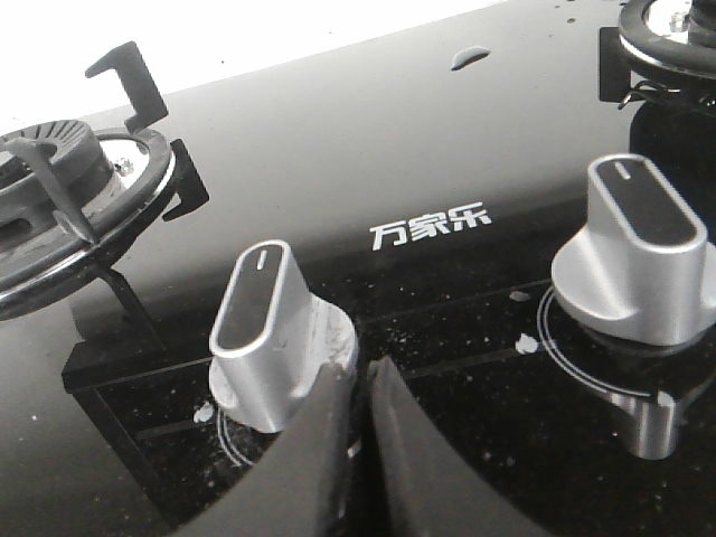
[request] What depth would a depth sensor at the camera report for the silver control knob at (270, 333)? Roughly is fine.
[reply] About 13 centimeters.
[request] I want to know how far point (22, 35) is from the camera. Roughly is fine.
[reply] Around 51 centimeters.
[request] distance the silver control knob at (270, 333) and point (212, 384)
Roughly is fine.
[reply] Estimated: 3 centimeters.
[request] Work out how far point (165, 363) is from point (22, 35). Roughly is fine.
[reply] Roughly 46 centimeters.
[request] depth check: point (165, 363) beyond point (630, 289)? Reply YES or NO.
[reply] YES
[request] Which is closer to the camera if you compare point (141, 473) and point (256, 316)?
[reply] point (256, 316)
